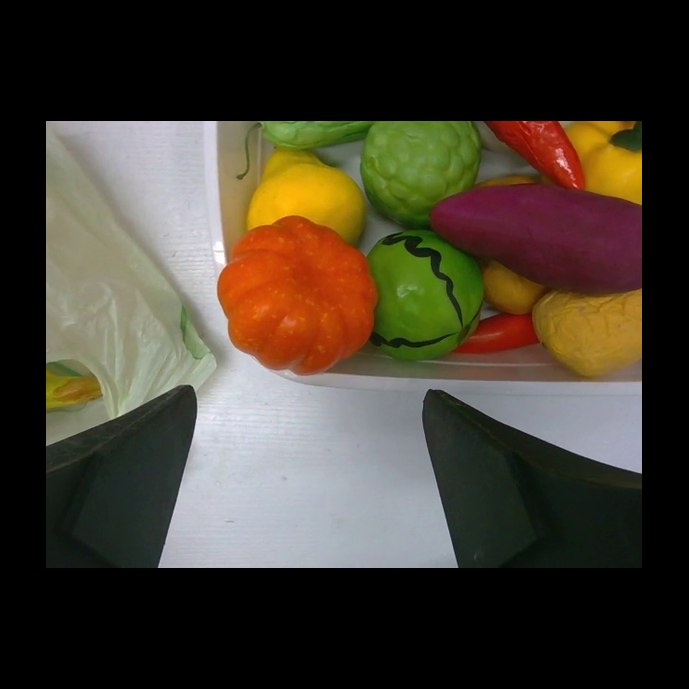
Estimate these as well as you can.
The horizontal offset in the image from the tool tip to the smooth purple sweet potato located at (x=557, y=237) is 12 cm to the right.
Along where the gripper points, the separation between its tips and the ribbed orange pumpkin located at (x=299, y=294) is 5 cm.
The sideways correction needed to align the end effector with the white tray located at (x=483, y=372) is 10 cm to the right.
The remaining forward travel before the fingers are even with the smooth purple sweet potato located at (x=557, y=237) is 8 cm.
